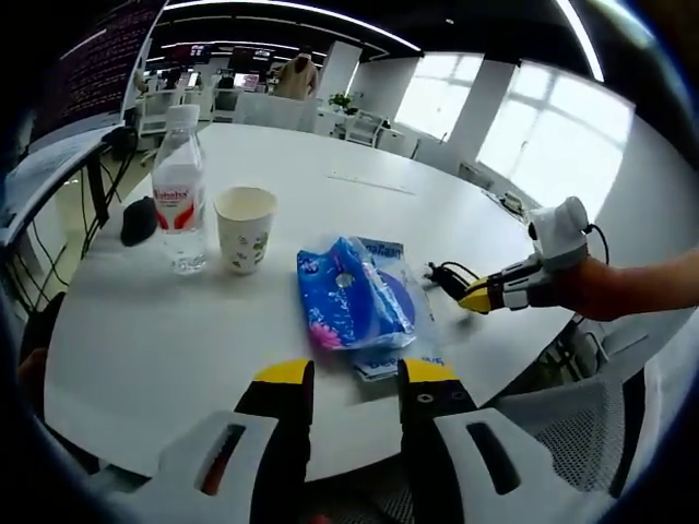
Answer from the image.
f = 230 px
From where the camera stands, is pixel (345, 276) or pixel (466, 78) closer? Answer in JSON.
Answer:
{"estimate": "pixel (345, 276)"}
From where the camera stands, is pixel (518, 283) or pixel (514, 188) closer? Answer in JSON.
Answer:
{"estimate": "pixel (518, 283)"}
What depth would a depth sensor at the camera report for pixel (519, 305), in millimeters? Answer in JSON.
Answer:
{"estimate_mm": 213}
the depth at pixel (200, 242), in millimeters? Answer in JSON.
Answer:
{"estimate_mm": 199}
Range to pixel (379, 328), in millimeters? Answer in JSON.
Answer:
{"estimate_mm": 199}
